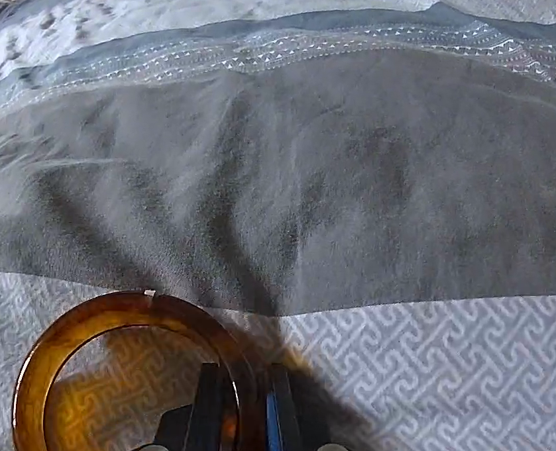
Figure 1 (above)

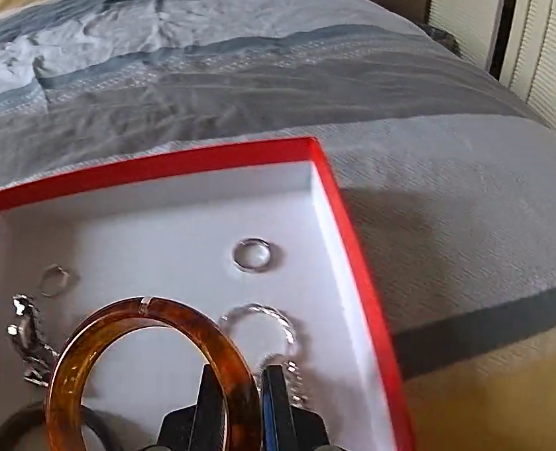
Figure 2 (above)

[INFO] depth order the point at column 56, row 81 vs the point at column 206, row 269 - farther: the point at column 56, row 81
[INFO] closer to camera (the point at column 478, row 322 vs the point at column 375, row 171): the point at column 478, row 322
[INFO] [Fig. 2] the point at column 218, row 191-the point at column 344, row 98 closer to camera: the point at column 218, row 191
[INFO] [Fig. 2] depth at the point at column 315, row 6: 60.5 cm
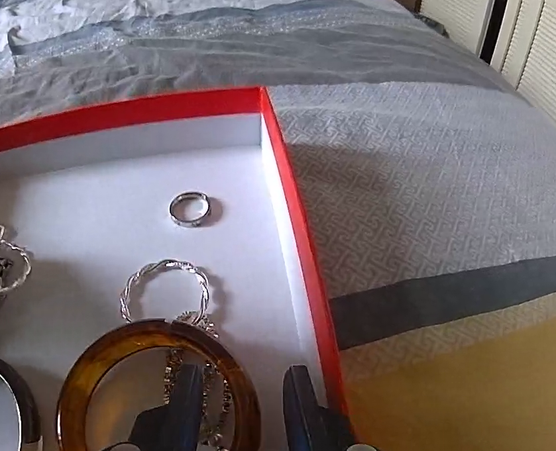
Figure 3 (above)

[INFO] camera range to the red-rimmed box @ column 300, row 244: 14.6 cm
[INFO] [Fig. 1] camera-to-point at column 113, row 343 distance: 11.1 cm
